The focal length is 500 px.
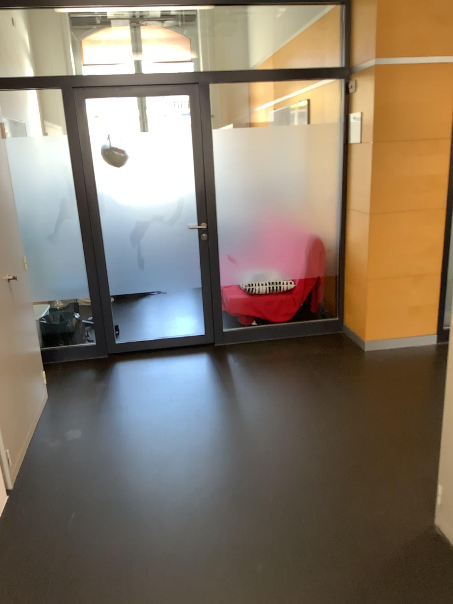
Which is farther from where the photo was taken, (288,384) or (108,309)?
(108,309)

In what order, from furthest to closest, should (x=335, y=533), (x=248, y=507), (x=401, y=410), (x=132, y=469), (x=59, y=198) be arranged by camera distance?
1. (x=59, y=198)
2. (x=401, y=410)
3. (x=132, y=469)
4. (x=248, y=507)
5. (x=335, y=533)

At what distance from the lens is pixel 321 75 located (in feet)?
11.5

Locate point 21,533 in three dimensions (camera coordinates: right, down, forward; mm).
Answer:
(-896, 1043, 2197)

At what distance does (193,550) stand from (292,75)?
285cm

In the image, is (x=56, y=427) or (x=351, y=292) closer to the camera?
(x=56, y=427)

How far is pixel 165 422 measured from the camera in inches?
120

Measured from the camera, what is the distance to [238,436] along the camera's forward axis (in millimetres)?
2867

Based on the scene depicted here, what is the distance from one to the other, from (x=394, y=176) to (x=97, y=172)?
7.15 feet

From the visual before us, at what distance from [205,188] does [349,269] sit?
1347 millimetres

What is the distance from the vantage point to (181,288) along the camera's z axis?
4.12 meters

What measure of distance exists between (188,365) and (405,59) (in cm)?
264

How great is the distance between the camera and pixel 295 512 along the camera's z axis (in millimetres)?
2244

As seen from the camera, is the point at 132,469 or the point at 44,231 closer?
the point at 132,469

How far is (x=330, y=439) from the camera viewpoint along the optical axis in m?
2.79

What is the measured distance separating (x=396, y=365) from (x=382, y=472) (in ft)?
4.43

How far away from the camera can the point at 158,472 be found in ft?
8.48

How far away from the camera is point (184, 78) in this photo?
3.60 meters

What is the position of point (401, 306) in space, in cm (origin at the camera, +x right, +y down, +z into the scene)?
(136, 9, 389)

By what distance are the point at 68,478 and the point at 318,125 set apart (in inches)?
123

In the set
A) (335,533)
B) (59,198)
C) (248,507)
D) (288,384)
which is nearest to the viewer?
(335,533)

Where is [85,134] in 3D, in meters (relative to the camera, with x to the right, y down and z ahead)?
(-1.03, -1.18, 3.66)

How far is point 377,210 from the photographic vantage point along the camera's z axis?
3627 millimetres
